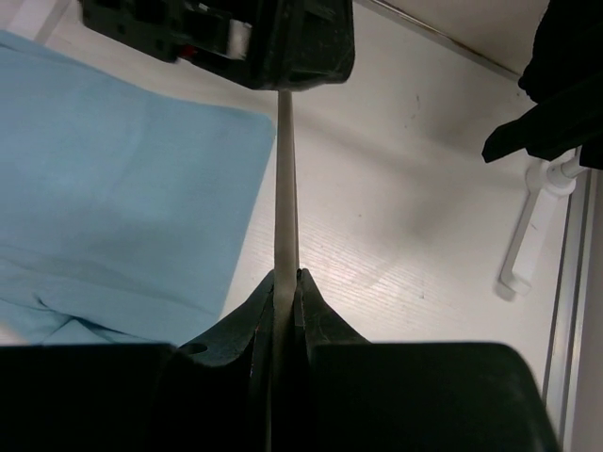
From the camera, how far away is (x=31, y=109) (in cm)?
39.3

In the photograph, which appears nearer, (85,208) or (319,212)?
(85,208)

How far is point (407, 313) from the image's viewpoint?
43.8cm

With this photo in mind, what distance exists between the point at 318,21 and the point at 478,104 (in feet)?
1.64

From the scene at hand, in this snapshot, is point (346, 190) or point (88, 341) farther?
point (346, 190)

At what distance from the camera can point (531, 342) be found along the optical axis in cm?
46.1

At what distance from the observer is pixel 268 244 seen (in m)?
0.43

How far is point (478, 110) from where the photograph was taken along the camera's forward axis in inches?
21.59

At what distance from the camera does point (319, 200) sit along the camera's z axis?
45.7cm

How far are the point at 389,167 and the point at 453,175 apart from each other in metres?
0.09

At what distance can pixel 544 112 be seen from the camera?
29.9cm

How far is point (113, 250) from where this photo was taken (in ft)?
1.18

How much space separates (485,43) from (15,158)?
0.66 meters

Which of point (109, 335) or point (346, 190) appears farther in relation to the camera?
point (346, 190)

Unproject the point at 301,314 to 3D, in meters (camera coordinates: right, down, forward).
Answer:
(-0.001, 0.022, 0.095)

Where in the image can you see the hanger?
(285, 188)

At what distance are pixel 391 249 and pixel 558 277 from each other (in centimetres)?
25.2

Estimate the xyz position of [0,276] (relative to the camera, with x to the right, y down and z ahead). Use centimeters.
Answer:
(-27.5, 4.3, 33.5)
